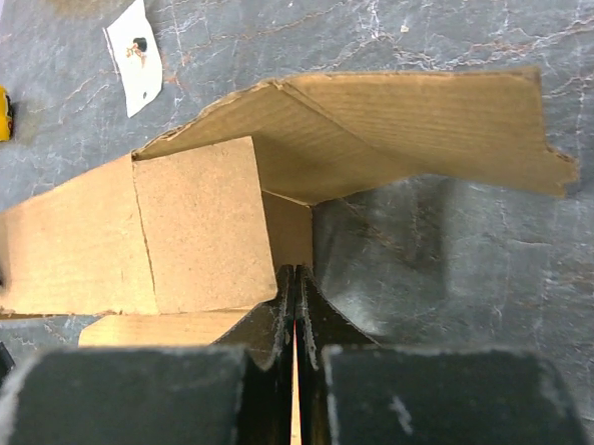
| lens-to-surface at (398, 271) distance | 15.5 cm. |
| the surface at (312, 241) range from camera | 18.1 cm. |
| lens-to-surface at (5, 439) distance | 2.9 cm. |
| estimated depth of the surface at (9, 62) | 50.6 cm. |
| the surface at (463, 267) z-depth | 14.0 cm. |
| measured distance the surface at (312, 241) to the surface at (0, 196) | 46.6 cm. |
